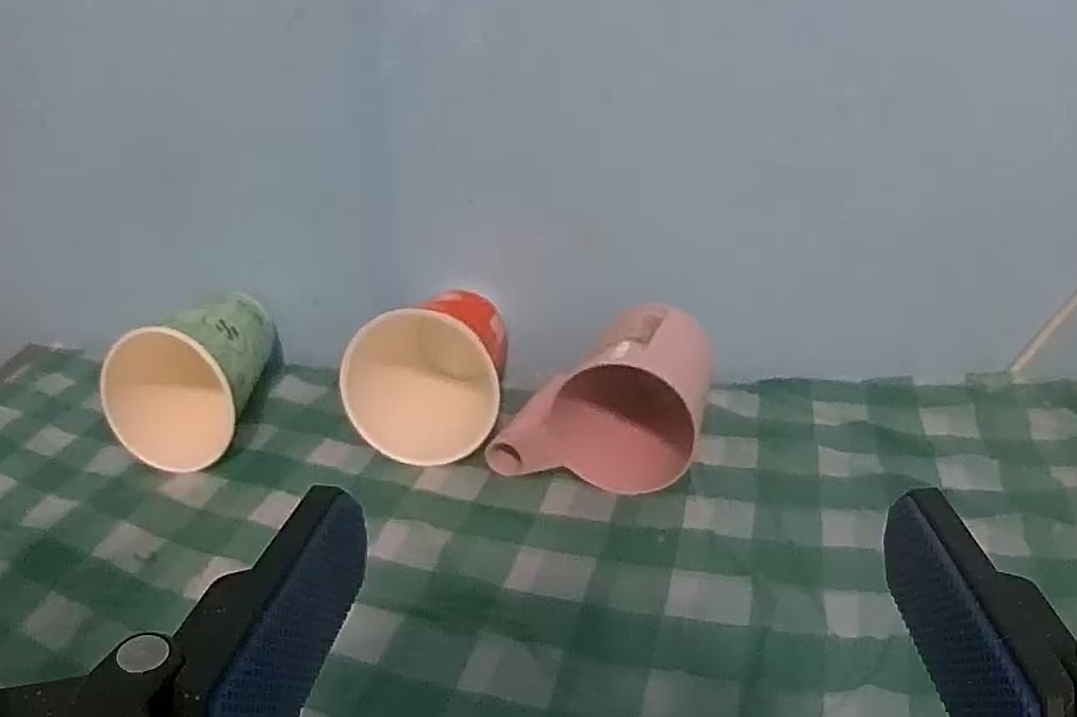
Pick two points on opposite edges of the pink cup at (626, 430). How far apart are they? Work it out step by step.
True size ≈ 7.6 cm
Endpoints: (572, 371), (673, 482)
Size in pixels = √((673 - 572)² + (482 - 371)²) = 150 px
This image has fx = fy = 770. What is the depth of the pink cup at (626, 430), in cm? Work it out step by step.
Distance from the camera = focal length · true size / size in pixels = 770 · 7.6 / 150 = 39.0 cm
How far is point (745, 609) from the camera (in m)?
0.295
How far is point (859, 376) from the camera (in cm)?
48.0
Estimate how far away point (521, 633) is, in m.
0.282
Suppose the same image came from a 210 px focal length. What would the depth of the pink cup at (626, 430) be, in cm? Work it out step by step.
Distance from the camera = focal length · true size / size in pixels = 210 · 7.6 / 150 = 10.6 cm
